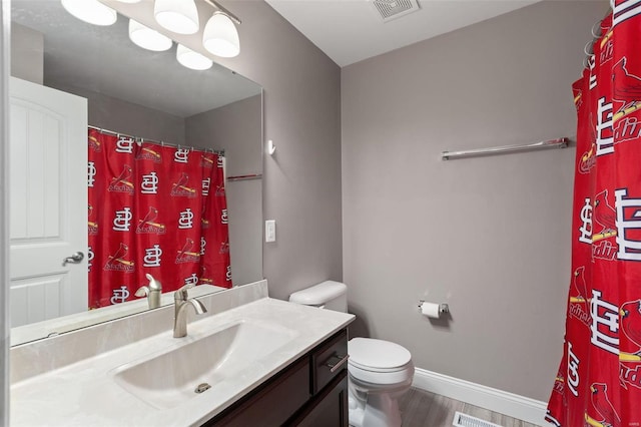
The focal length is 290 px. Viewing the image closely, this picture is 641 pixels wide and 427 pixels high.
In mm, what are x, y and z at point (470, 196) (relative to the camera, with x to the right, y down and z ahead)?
(962, -106, 1894)

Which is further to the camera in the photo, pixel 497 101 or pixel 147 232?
pixel 497 101

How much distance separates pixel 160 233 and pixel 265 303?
608 millimetres

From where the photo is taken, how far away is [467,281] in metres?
1.90

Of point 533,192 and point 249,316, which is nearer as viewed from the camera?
point 249,316

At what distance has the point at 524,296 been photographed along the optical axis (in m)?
1.75

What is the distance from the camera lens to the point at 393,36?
6.51 feet

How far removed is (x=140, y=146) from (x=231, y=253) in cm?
61

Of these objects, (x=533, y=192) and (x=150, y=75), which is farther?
(x=533, y=192)

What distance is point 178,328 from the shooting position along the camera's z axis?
1.06m

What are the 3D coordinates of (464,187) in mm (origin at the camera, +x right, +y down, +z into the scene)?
(932, -166, 1911)

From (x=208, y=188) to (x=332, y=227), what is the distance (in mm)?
1092

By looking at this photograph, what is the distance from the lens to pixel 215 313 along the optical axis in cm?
130

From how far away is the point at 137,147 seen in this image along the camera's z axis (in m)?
1.08

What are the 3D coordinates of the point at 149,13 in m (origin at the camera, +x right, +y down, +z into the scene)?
(-0.65, -0.76, 1.12)

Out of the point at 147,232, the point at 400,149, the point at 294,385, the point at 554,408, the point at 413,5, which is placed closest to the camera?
the point at 294,385

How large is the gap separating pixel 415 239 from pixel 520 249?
0.61 metres

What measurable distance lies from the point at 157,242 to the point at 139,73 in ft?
2.12

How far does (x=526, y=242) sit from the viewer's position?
174 cm

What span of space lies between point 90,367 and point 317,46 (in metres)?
2.14

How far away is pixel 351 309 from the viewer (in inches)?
92.2

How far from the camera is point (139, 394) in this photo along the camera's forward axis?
836mm

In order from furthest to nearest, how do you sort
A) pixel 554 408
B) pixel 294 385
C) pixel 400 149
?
pixel 400 149
pixel 554 408
pixel 294 385
